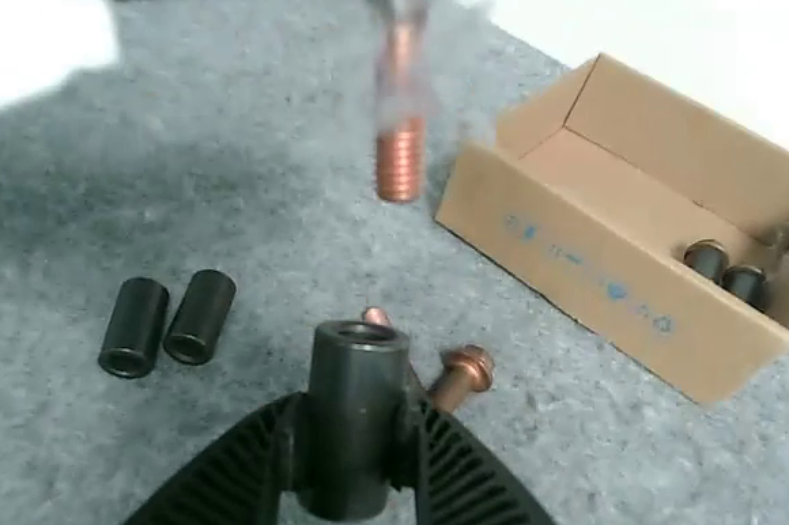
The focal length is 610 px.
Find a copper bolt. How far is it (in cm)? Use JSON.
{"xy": [467, 374], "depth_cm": 23.2}
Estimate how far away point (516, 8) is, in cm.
46.7
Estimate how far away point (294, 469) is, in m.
0.107
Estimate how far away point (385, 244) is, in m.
0.287
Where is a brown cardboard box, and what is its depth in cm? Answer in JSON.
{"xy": [608, 170], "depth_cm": 36.7}
